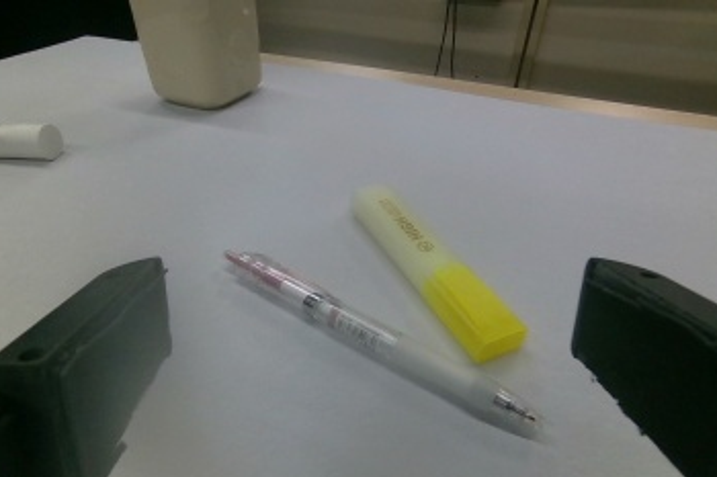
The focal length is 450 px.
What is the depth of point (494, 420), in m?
0.151
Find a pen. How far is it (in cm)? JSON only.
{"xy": [455, 381], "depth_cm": 15.7}
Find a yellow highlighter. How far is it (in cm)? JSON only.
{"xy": [484, 326], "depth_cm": 16.8}
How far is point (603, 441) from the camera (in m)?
0.145
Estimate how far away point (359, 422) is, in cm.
15.2
